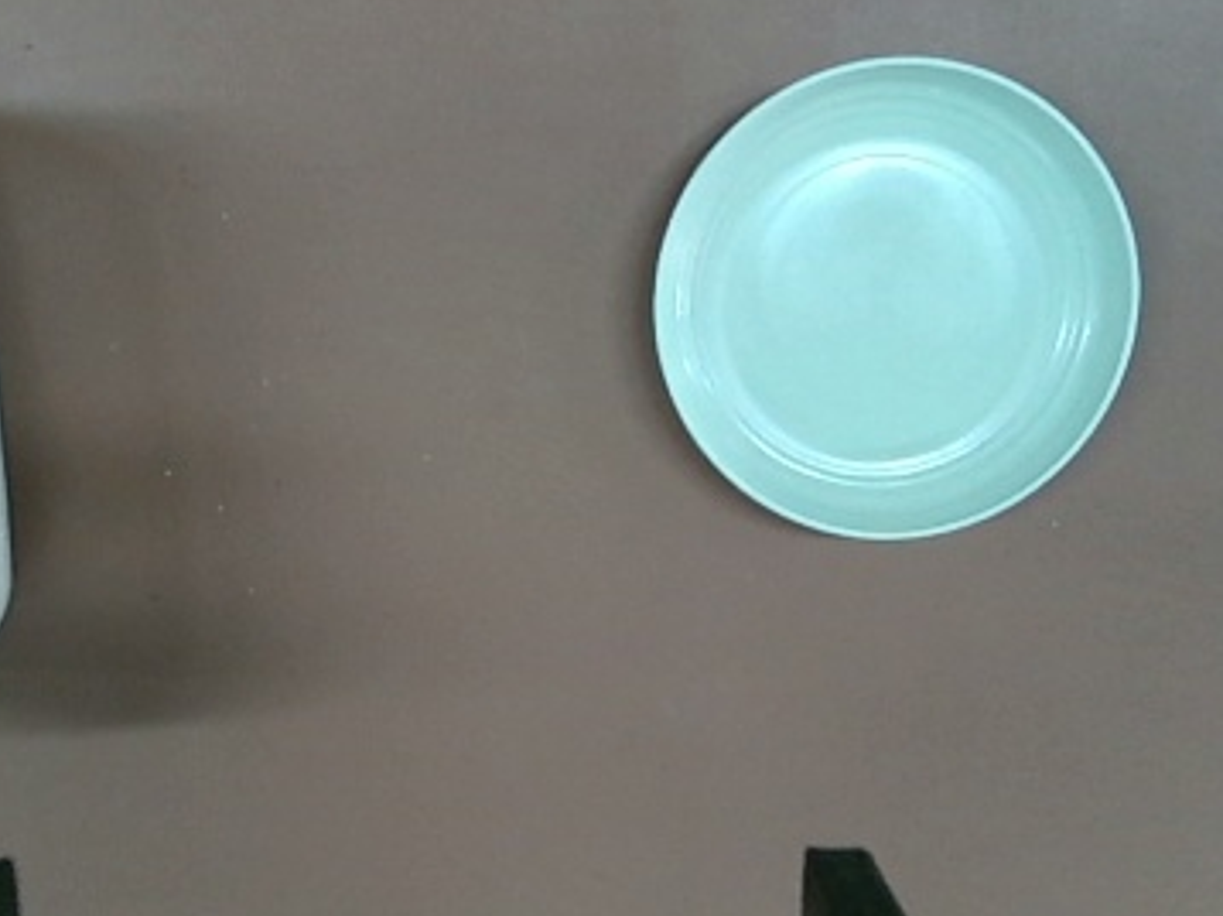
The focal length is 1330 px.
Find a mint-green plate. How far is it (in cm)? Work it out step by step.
Pixel: (896, 258)
Edge pixels: (657, 299), (1139, 299)
Apparent span = 1139 - 657 = 482 px
Actual span ≈ 20.1 cm
Distance from the camera = focal length * actual span / apparent span = 1330 * 20.1 / 482 = 55.5 cm
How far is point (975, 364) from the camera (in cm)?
56.6
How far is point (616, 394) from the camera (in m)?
0.581
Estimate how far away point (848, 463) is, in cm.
57.3
